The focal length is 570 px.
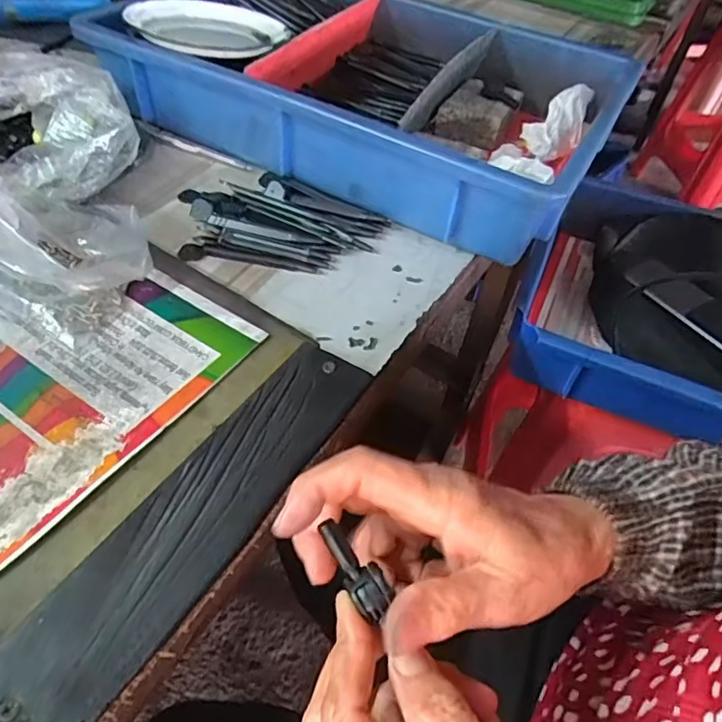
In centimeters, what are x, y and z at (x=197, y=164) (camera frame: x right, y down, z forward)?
(-14.4, -17.3, 49.4)

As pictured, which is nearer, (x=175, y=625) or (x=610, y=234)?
(x=175, y=625)

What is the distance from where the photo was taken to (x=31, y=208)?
1.204ft

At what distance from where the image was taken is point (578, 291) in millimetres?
624

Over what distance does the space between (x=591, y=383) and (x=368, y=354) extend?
0.230m

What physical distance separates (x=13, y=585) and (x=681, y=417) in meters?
0.480

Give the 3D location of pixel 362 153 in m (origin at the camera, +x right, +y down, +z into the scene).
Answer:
(0.001, -0.155, 0.422)

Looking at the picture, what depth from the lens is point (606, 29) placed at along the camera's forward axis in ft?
2.805

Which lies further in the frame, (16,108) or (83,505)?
(16,108)

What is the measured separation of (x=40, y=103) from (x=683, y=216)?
0.633 m

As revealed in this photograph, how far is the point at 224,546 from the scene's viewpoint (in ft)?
0.837

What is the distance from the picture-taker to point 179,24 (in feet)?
1.732

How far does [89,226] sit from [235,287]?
0.358ft

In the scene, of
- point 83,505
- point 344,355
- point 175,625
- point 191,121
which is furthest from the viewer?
point 191,121

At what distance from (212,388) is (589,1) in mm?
917

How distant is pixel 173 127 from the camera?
20.61 inches

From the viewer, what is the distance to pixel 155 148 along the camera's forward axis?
0.501 meters

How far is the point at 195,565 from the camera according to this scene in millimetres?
249

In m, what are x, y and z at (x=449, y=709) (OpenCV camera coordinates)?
(0.030, 0.118, 0.195)

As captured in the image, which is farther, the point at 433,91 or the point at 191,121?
the point at 191,121

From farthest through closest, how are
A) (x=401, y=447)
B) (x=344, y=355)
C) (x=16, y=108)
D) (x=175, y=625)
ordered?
1. (x=401, y=447)
2. (x=16, y=108)
3. (x=344, y=355)
4. (x=175, y=625)

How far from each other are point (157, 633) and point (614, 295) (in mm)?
501

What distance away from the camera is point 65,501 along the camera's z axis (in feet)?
0.886
